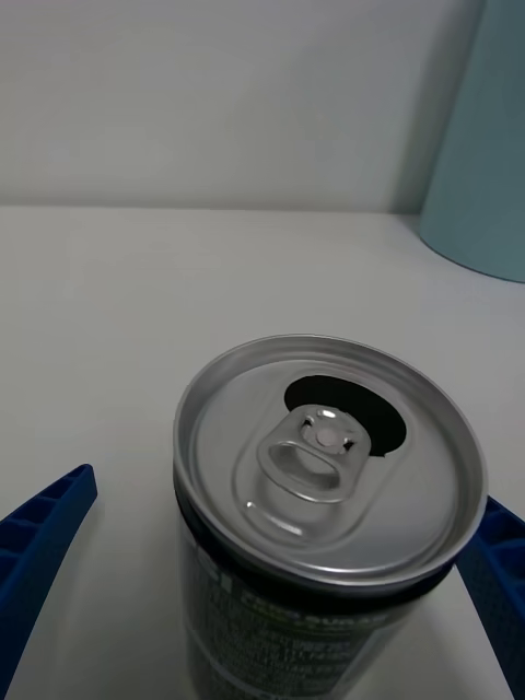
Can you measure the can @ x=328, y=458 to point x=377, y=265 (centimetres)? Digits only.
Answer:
31.3
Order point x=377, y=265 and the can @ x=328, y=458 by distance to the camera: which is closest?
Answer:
can @ x=328, y=458
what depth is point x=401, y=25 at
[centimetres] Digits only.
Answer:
35.0
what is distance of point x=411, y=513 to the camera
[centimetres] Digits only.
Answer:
6.7
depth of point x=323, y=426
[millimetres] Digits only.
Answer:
78
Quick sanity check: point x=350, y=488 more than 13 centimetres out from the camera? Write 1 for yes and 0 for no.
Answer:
0
